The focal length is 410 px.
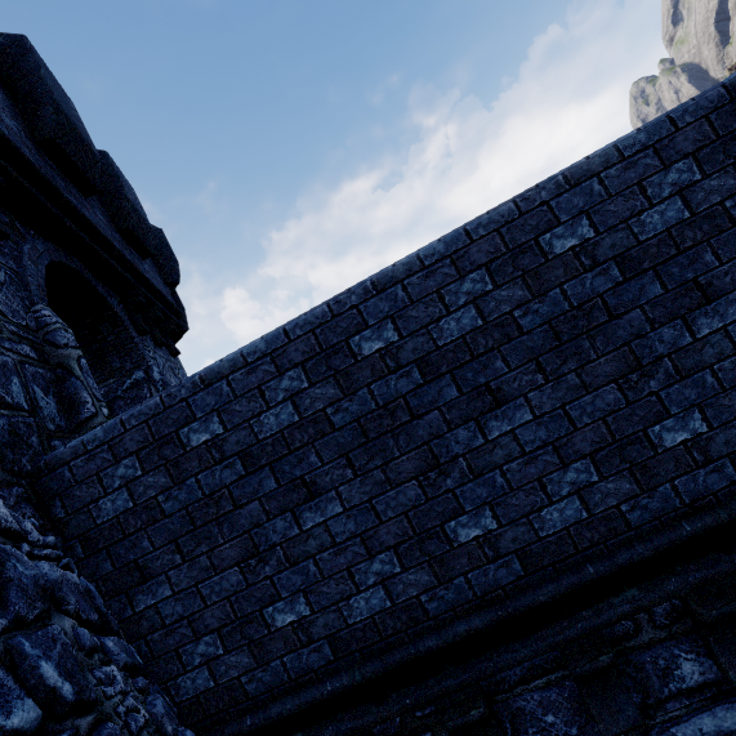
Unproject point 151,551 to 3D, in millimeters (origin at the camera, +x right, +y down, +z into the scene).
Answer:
(-1700, 1439, 3140)

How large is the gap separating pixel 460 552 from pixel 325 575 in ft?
3.29

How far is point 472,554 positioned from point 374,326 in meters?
1.77

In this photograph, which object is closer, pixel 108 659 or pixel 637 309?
pixel 108 659

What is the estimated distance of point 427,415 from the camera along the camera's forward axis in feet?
9.76

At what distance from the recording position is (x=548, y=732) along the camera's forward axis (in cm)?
320

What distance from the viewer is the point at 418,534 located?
293 cm

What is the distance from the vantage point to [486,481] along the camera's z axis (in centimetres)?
290

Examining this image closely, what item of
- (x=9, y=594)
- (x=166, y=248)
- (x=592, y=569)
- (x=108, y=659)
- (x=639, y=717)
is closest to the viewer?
(x=9, y=594)

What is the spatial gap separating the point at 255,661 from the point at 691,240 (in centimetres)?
431

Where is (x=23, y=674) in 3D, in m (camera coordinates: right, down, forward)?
(-1.50, 1.34, 1.71)

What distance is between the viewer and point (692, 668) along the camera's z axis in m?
3.13

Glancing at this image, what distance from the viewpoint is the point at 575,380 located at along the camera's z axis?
2882mm

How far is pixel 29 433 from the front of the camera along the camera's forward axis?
3491mm

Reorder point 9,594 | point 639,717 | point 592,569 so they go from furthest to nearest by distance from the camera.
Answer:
point 639,717 > point 592,569 > point 9,594

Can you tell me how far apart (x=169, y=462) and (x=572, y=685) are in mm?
3643

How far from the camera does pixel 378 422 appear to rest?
301 centimetres

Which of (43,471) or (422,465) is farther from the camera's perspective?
(43,471)

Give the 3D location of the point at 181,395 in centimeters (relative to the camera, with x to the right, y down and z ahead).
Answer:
(-147, 22, 319)

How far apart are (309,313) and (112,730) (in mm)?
2564

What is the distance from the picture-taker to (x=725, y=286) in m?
2.82

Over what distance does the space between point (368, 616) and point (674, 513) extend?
2.22 m

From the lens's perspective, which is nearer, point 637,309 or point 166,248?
point 637,309
